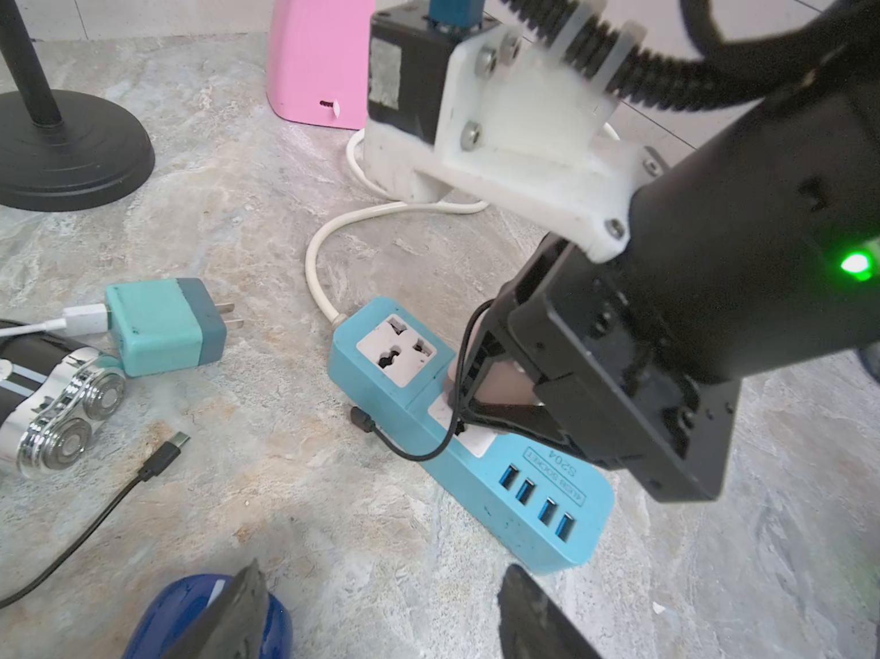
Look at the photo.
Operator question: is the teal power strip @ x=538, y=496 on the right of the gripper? yes
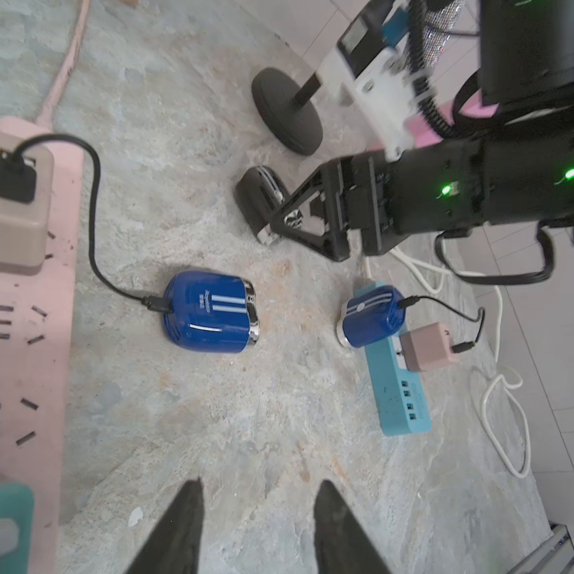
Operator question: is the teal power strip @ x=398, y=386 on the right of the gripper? yes
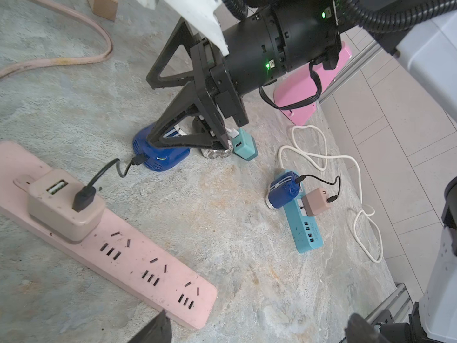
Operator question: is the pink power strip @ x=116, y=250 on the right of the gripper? no
